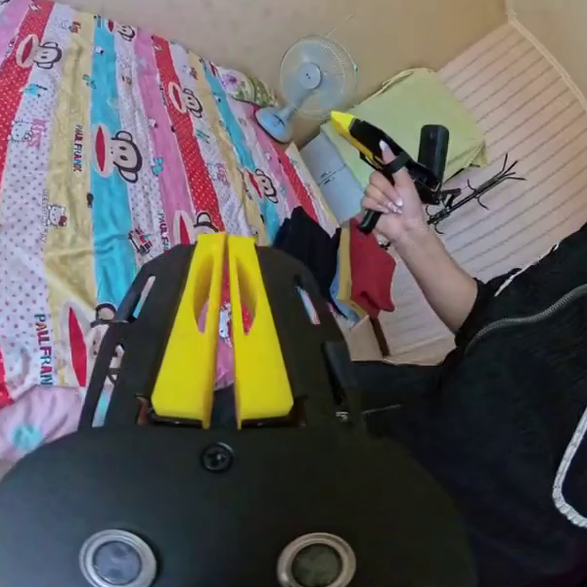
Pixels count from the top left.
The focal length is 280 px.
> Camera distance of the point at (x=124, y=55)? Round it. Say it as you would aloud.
eighty-one centimetres
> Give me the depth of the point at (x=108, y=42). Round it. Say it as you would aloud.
seventy-three centimetres
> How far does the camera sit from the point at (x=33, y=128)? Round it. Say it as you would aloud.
forty-six centimetres
